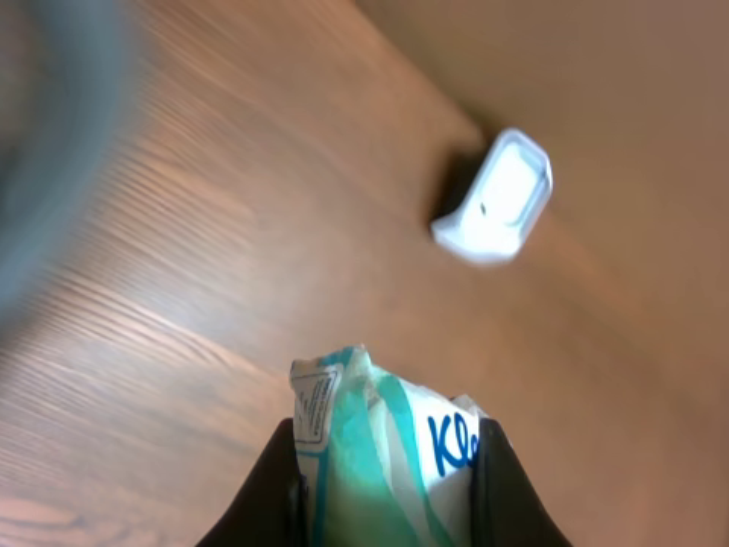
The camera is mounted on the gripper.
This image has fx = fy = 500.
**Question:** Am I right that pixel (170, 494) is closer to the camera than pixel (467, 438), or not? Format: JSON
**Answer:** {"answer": false}

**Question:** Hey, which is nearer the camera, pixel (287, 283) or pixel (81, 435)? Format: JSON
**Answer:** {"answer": "pixel (81, 435)"}

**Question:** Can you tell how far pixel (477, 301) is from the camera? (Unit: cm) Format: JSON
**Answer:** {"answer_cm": 61.5}

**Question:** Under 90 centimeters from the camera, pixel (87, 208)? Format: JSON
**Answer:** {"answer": true}

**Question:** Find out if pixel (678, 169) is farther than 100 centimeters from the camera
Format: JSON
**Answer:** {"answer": false}

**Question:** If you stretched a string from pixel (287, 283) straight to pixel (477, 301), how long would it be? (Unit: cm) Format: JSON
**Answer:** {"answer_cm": 25.7}

